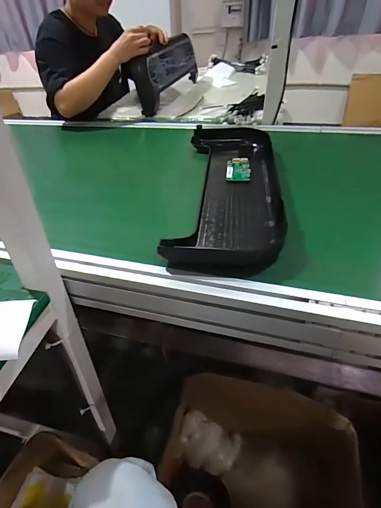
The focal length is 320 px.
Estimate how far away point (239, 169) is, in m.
0.703
